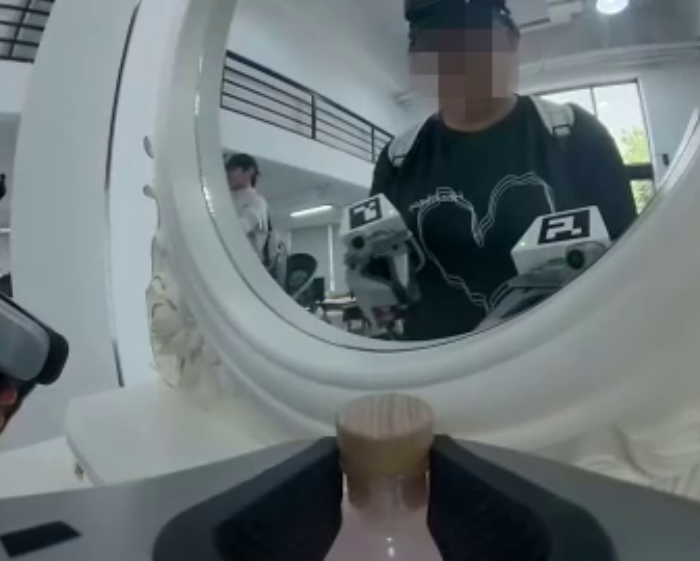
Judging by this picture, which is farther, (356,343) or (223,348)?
(223,348)

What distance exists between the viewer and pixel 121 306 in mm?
742

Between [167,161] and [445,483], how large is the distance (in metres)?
0.375

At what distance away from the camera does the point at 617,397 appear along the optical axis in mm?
82

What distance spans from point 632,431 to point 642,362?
0.096 ft

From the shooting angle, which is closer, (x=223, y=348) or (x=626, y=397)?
(x=626, y=397)

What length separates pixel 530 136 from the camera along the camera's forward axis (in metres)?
0.432

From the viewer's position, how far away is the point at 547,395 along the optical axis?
96 millimetres

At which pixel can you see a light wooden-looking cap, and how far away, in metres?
[389, 435], 0.096 metres

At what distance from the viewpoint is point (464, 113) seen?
47.8 cm

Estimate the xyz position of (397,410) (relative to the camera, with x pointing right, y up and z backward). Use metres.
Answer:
(0.017, -0.047, -0.108)

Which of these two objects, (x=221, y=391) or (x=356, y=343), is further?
(x=221, y=391)

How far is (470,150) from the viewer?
482 millimetres

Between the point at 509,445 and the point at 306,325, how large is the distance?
162 millimetres

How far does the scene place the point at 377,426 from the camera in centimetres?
10.1

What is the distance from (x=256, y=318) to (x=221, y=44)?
350 mm

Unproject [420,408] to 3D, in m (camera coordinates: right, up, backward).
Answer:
(0.025, -0.047, -0.107)

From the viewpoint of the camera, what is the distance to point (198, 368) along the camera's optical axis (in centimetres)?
31.0
